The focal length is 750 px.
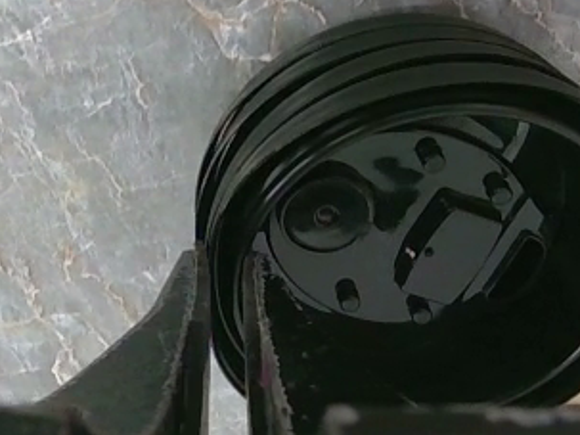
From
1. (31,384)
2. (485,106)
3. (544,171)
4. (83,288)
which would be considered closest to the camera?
(485,106)

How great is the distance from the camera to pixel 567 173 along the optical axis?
0.478 ft

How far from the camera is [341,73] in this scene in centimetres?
13.4

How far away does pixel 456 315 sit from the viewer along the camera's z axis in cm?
17.1

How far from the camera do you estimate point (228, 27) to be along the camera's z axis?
0.545 ft

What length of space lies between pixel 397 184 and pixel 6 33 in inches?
3.63

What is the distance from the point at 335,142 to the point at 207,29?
5.5cm

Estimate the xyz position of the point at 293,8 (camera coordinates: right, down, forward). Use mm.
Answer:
(1, -47, 165)

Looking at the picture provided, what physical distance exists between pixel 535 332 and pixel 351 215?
0.047 meters

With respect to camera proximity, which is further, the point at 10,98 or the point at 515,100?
the point at 10,98

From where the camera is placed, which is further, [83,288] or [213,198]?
[83,288]

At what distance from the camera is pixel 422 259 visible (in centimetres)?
16.2

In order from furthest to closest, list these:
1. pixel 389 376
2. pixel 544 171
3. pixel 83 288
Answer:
pixel 83 288
pixel 389 376
pixel 544 171

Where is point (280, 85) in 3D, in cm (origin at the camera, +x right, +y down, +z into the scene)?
(-0.2, -2.6, 14.4)

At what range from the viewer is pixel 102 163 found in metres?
0.185

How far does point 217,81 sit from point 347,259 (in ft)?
0.168

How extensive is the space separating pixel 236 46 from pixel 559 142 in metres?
0.073

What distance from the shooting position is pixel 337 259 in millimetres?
164

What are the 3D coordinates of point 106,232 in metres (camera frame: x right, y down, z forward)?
(-0.049, 0.004, 0.198)

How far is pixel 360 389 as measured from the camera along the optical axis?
0.278ft

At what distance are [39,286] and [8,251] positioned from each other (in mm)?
14

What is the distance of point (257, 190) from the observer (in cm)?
13.3
